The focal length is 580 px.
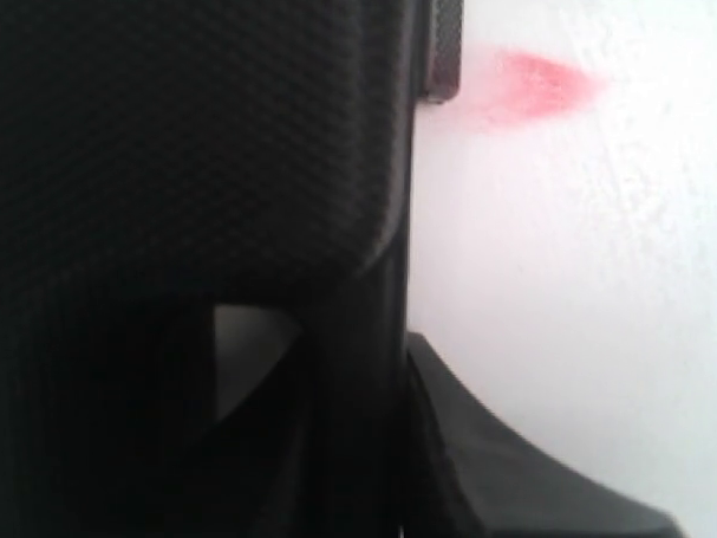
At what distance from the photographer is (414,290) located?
120 mm

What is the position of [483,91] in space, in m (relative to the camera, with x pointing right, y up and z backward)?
(0.024, 0.033, -0.109)

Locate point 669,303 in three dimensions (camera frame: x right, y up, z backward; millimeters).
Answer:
(62, -7, -119)

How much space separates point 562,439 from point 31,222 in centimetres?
10.8

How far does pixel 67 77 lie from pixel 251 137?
0.020 metres

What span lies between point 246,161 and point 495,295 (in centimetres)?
7.0

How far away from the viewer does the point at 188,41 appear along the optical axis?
0.062 meters

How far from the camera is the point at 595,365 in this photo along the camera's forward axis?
0.122 meters

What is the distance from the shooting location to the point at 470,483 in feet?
0.214

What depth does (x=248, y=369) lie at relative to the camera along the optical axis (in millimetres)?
127

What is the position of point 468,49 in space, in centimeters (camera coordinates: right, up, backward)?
(2.0, 4.1, -10.8)

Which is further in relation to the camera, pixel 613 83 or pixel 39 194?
pixel 613 83

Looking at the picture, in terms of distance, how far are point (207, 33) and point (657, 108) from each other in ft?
0.284

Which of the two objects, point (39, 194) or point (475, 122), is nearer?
point (39, 194)

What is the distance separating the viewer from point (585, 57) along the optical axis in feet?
0.353

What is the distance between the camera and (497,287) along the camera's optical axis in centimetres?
11.9

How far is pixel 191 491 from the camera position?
0.062 metres

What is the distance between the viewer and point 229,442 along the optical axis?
76mm

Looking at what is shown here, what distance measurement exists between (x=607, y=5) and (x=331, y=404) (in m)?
0.086

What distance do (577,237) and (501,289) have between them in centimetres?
1.8

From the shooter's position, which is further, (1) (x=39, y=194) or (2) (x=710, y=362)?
(2) (x=710, y=362)
